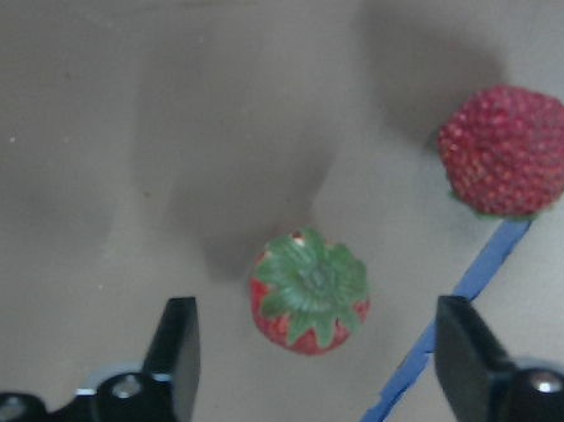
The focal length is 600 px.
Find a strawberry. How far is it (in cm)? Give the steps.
Pixel: (308, 284)
Endpoints: (255, 266), (363, 322)
Size in pixels = √((363 − 255)² + (322 − 266)²) = 122 px
Physical size ≈ 3.5 cm
Depth = focal length × physical size ÷ size in pixels = 600 × 3.5 ÷ 122 = 17.2 cm
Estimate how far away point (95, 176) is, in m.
0.147
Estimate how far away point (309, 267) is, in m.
0.158
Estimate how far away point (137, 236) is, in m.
0.158
